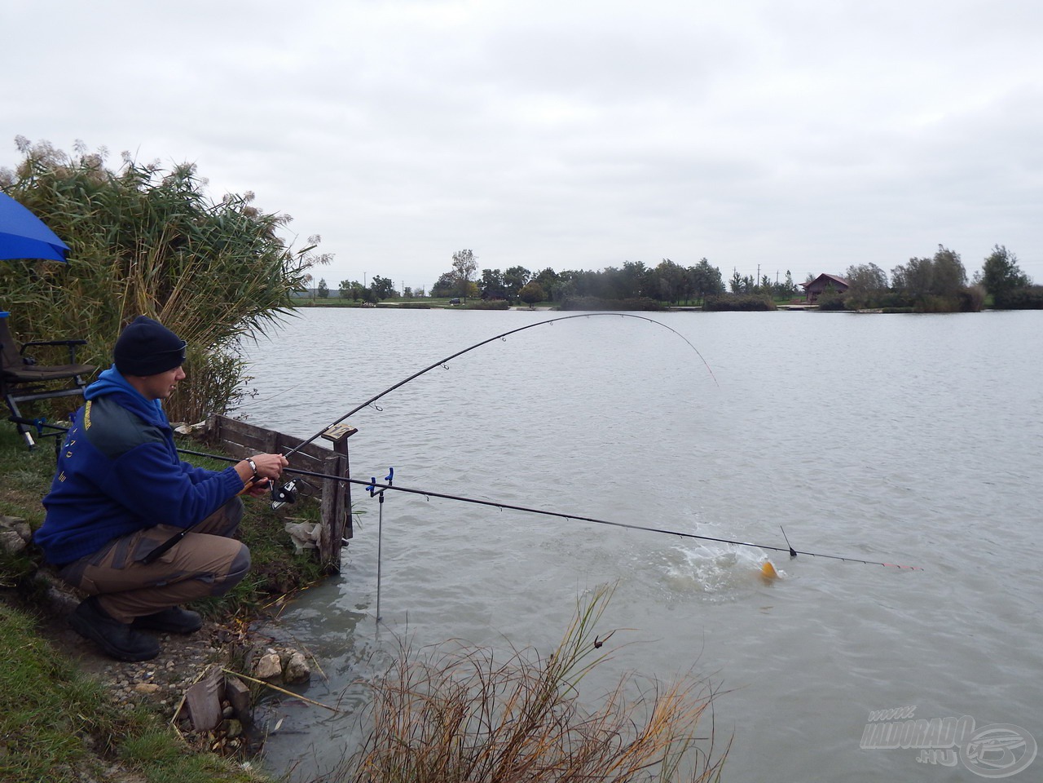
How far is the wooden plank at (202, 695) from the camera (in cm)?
330.5
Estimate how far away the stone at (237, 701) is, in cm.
352.1
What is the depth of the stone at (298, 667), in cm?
406.6
